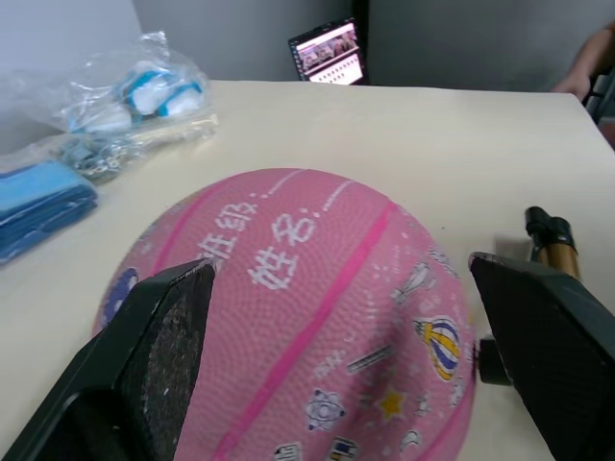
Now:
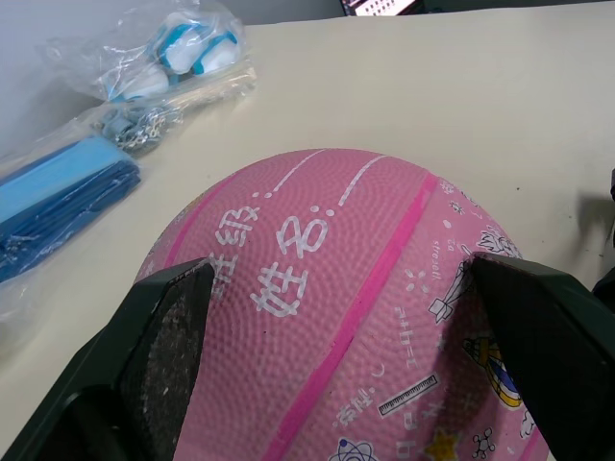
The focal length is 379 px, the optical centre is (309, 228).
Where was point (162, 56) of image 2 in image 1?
[129, 96]
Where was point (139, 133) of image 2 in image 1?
[100, 162]
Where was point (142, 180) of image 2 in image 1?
[99, 205]
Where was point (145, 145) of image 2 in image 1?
[104, 174]
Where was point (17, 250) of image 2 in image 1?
out of view
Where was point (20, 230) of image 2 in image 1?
out of view
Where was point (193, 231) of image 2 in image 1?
moved
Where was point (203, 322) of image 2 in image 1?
on the gripper
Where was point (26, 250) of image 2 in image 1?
out of view
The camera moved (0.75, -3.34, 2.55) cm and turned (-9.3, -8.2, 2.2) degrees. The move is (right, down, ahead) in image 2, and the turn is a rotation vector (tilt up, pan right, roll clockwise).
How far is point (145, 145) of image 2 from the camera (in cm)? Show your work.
In image 1: (104, 174)
Lens distortion: small
Corrected for the turn = (104, 174) rotated by (9.3, 8.2, -2.2) degrees = (161, 122)
Shift in y = 122 - 145 = -23 px
Pixels from centre = 122 - 228 = -106 px
Depth = (focal length * move down - pixels from centre * move ahead) / shift = (379 * (-3.34) - (-106) * 2.55) / (-23) = (-1265.86 - (-270.3)) / (-23) = -995.56 / (-23) = 43.3 cm
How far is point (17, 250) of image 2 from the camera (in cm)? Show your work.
In image 1: out of view, so can't triangulate
Estimated depth ≈ 34.2 cm
